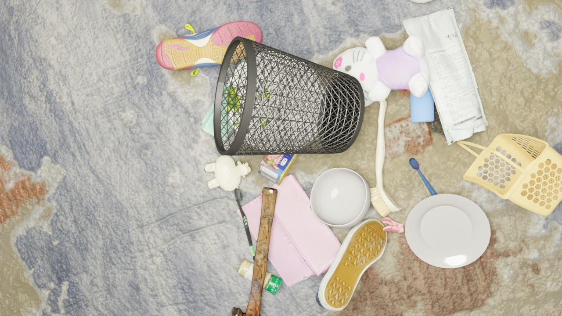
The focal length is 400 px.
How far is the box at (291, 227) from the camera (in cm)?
93.6
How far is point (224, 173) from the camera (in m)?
0.919
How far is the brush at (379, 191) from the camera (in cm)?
89.2
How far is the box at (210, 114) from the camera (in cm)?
94.0
